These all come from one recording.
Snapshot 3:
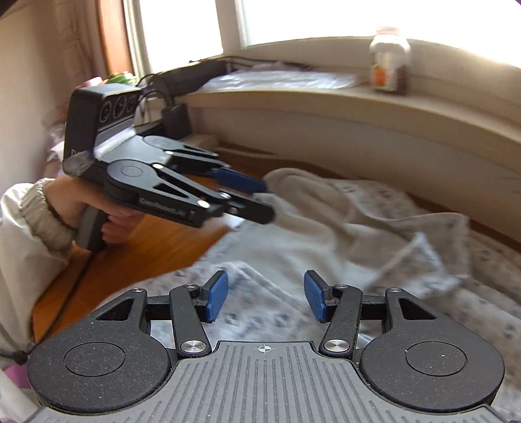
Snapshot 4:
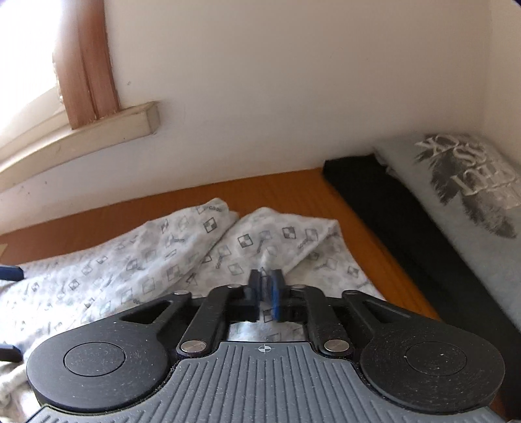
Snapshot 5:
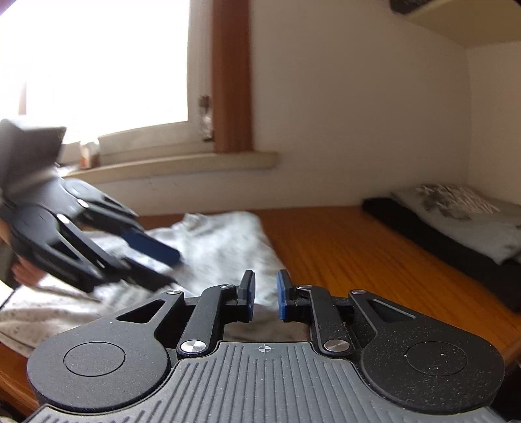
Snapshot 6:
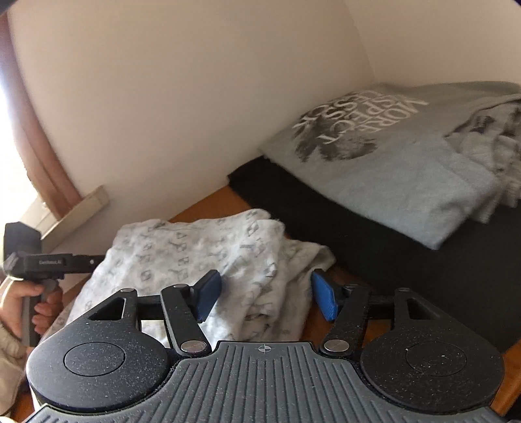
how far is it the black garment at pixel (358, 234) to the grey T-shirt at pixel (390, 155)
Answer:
8.3 centimeters
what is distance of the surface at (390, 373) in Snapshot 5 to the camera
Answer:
4.0 centimeters
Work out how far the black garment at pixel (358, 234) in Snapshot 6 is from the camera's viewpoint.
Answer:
17.5 centimeters
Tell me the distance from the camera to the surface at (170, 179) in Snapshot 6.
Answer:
35.9 centimeters
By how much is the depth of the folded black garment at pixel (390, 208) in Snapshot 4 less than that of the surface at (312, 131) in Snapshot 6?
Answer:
11.4 centimeters
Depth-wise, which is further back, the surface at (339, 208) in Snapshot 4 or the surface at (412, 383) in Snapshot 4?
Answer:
the surface at (339, 208) in Snapshot 4
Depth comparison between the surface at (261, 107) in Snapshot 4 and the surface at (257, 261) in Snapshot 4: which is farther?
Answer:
the surface at (261, 107) in Snapshot 4
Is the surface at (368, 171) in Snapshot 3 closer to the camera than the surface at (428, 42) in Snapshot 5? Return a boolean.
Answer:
true
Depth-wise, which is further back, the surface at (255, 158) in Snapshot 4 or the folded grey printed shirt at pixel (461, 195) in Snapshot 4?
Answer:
the surface at (255, 158) in Snapshot 4
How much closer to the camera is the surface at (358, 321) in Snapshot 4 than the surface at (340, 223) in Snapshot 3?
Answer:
14.7 centimeters
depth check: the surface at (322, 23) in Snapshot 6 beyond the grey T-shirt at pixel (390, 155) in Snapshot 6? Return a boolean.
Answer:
true
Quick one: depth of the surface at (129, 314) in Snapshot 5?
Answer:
6.7 centimeters
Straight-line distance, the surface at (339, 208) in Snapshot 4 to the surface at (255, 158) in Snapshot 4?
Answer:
11.5 centimeters
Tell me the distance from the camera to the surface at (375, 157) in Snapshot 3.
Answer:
26.9 centimeters
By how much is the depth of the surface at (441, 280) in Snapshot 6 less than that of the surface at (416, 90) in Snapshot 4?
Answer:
14.4 centimeters
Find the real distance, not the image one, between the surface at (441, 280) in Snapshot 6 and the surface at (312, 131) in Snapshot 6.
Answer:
27.0 centimeters
